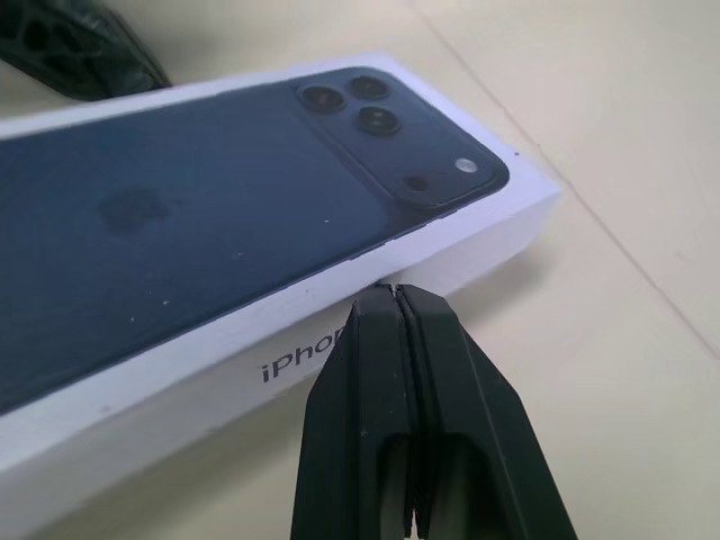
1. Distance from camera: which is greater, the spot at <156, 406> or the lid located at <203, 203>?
The farther one is the lid located at <203, 203>.
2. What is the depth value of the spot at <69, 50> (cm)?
The depth is 14.7 centimeters.
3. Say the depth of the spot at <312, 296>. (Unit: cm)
Close to 9.3 centimeters.
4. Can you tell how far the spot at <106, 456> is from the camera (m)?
Depth: 0.084 meters.
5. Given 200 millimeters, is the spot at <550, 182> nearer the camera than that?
yes
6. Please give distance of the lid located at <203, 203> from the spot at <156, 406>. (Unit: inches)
Somewhere around 1.9 inches.
